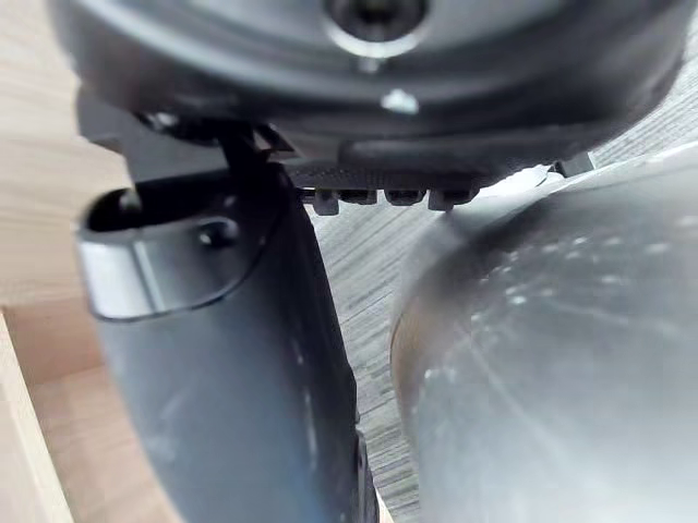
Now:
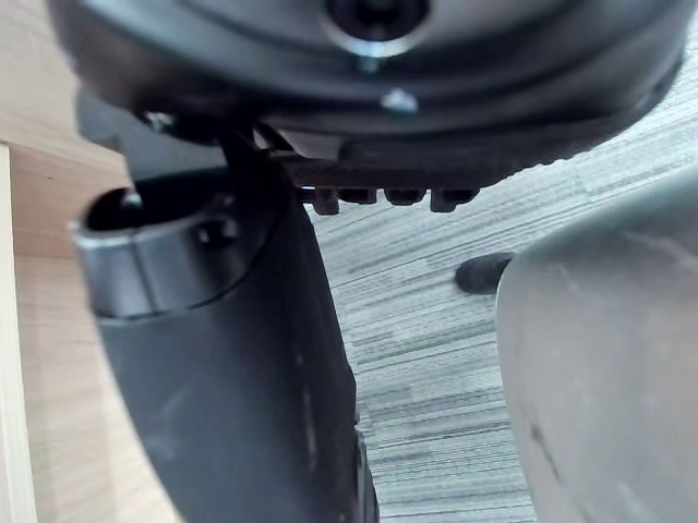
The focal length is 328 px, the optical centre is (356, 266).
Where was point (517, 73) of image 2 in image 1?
on the gripper
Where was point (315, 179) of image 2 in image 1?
on the gripper
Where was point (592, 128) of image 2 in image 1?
on the gripper
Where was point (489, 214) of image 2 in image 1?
hidden
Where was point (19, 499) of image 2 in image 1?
out of view
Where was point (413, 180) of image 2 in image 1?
on the gripper
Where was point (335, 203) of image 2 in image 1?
on the gripper
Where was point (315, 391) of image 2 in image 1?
on the gripper
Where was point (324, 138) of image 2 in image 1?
on the gripper
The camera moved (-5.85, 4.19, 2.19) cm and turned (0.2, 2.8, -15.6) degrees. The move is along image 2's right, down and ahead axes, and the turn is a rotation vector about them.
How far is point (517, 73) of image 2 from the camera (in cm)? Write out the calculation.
Same point in image 1: it moves with the camera, so can't triangulate
Estimated depth ≈ 4.9 cm
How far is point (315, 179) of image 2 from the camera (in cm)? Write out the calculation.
Same point in image 1: it moves with the camera, so can't triangulate
Estimated depth ≈ 7.1 cm
